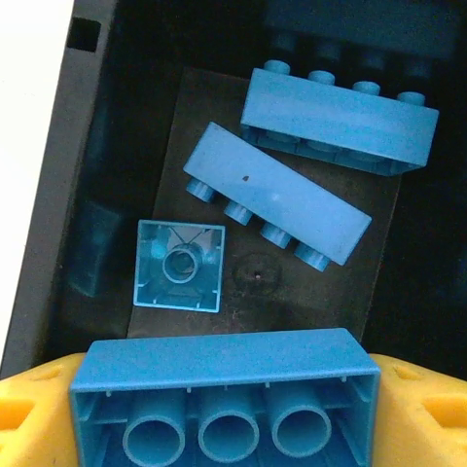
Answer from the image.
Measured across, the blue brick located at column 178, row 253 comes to 3.1 cm.
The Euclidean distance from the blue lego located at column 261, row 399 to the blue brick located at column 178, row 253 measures 6.7 cm.
